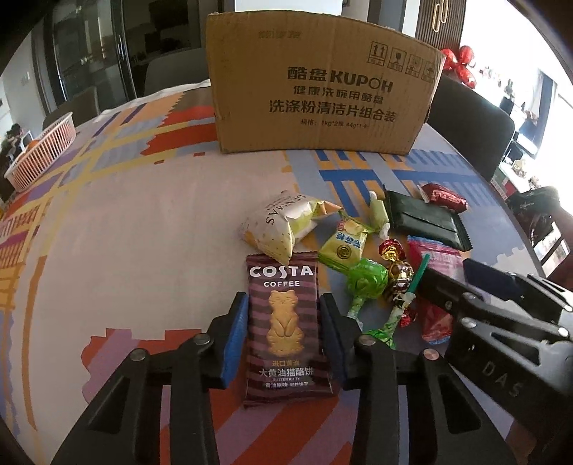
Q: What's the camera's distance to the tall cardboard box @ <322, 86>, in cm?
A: 15.8 cm, roughly.
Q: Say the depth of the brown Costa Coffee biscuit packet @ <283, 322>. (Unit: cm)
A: 11.3 cm or so.
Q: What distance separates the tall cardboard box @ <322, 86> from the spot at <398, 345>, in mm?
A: Looks like 212 mm.
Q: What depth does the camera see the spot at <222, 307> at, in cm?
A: The depth is 12.5 cm.
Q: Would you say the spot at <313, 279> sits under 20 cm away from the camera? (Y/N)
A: Y
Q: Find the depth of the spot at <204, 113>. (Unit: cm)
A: About 29.3 cm.
